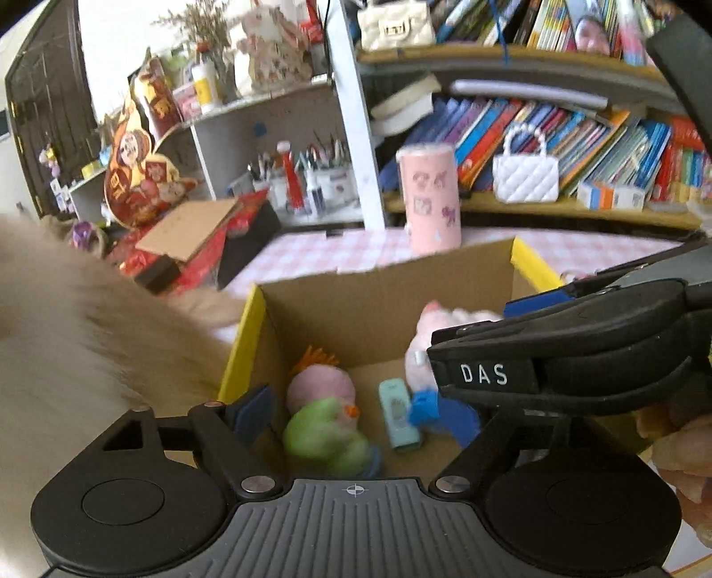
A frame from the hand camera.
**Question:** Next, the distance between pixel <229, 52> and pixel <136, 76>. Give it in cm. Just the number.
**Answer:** 42.2

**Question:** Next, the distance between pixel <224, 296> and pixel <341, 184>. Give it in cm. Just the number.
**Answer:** 42.2

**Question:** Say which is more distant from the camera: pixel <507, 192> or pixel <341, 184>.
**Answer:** pixel <341, 184>

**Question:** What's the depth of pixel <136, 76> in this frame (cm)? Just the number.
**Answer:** 58.1

